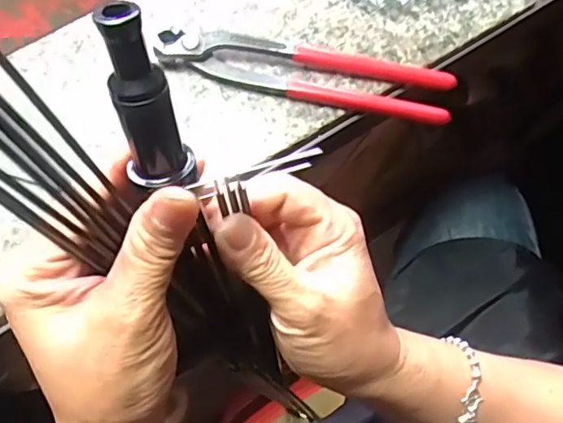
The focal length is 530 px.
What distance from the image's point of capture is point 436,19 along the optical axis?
0.38 metres

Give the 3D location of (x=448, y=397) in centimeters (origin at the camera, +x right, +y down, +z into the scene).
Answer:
(8.2, 9.1, 26.1)

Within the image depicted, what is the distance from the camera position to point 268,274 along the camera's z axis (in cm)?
22.0

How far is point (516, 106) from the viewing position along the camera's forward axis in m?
1.22

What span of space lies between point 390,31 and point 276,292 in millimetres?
236

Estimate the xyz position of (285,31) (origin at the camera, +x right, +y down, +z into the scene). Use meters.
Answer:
(0.003, -0.127, 0.377)

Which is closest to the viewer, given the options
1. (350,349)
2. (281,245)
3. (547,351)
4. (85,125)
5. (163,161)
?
(163,161)

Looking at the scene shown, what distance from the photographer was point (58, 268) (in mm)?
194

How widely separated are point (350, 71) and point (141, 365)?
251 millimetres

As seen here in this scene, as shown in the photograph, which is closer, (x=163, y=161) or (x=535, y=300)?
(x=163, y=161)

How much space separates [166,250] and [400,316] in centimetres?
35.8

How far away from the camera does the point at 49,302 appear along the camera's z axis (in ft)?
0.63

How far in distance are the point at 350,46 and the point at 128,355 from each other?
0.882ft

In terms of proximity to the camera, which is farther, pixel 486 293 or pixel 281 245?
pixel 486 293

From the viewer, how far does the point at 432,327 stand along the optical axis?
49.3 centimetres

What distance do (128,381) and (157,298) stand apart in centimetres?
3.1

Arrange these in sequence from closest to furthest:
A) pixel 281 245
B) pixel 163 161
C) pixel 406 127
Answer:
pixel 163 161
pixel 281 245
pixel 406 127

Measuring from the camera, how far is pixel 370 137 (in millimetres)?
1089

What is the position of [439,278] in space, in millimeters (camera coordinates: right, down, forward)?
(152, 65, 515)

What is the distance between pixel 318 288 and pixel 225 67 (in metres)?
0.19

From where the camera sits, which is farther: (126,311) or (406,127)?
(406,127)

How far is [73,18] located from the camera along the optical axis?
376 millimetres

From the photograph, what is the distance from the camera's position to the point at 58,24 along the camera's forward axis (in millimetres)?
376
